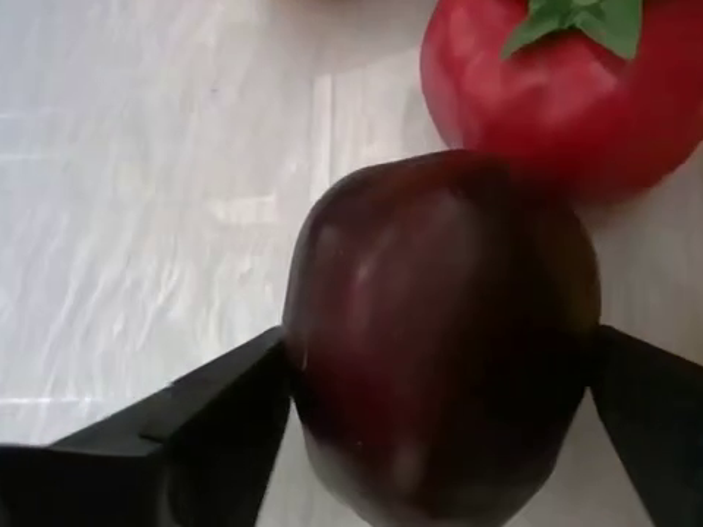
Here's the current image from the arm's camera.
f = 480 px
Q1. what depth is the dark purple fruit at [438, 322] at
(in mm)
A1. 76 mm.

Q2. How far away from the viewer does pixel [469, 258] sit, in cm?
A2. 7.6 cm.

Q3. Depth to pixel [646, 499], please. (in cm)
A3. 8.0 cm.

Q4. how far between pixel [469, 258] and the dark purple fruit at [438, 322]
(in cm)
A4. 1.2 cm.

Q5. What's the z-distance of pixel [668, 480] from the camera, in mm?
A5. 73 mm.

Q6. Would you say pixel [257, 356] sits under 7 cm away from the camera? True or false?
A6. False.

